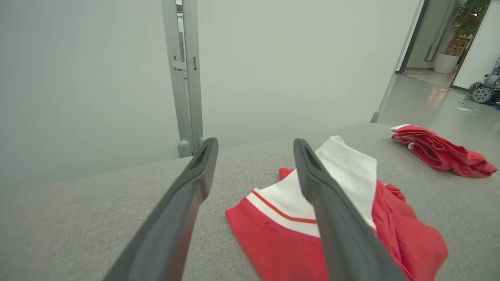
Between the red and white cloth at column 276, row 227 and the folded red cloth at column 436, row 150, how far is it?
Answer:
I get 0.383 m.
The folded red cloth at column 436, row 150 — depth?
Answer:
About 0.358 m.
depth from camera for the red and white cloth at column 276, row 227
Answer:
0.186 m.
